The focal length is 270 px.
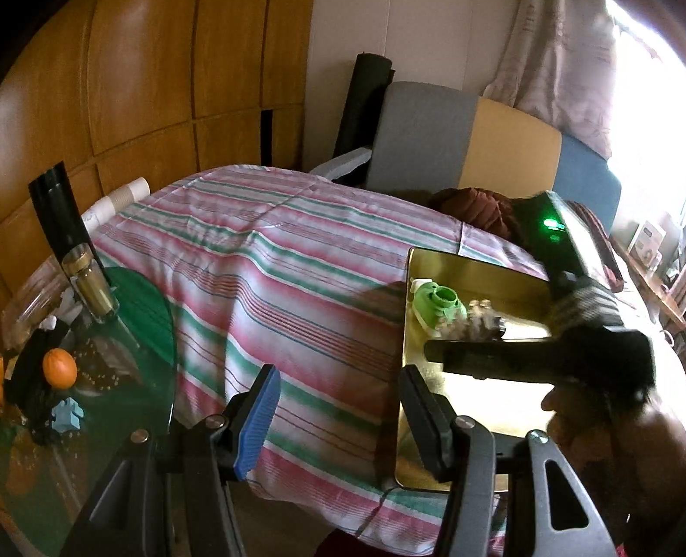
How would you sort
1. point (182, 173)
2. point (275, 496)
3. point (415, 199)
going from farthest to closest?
point (415, 199)
point (182, 173)
point (275, 496)

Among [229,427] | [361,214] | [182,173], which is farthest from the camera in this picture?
[182,173]

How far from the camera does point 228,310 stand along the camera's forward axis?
277mm

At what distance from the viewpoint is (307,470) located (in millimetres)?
169

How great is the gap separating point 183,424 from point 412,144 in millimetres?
1101

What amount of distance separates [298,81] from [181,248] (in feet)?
4.03

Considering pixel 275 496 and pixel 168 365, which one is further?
pixel 168 365

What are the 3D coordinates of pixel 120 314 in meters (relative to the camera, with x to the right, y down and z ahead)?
(-0.298, 0.041, 0.264)

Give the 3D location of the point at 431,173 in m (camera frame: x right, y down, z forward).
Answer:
(0.350, -0.421, 0.963)

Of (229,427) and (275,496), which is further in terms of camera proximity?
(275,496)

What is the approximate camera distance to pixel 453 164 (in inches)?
35.90

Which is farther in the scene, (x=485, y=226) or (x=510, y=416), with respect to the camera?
(x=485, y=226)

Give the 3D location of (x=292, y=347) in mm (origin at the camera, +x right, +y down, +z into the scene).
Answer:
(-51, 69, 261)

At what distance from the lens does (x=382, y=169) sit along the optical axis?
1039mm

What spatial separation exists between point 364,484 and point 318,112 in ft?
5.13

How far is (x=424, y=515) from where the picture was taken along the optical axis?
141 mm

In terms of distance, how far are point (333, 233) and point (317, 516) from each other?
0.39 meters

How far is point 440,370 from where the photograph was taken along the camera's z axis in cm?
25.1

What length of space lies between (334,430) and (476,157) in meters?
1.04

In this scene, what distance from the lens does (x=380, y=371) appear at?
24.7 centimetres

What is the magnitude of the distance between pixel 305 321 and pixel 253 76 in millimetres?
1101

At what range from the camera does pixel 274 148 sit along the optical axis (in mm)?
1175

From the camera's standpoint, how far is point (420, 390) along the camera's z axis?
9.0cm
